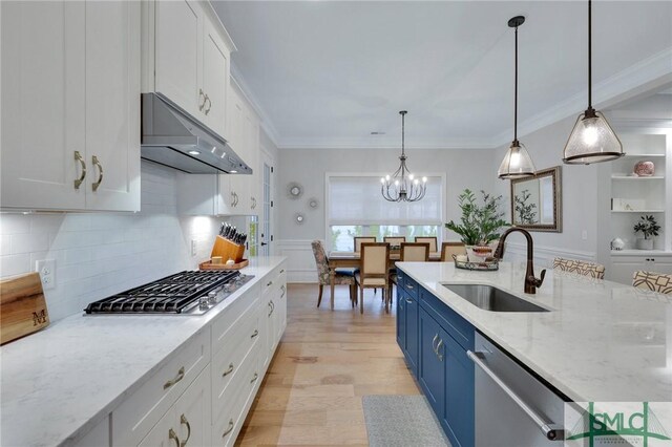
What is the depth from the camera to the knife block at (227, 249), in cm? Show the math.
Edges: (212, 248), (243, 259)
Actual size across the line of sight: about 29.2 cm
Apparent size = sqrt((243 - 212)^2 + (259 - 248)^2) = 33 px
Focal length: about 300 px
Distance from the camera = focal length * actual size / apparent size = 300 * 29.2 / 33 = 265.5 cm
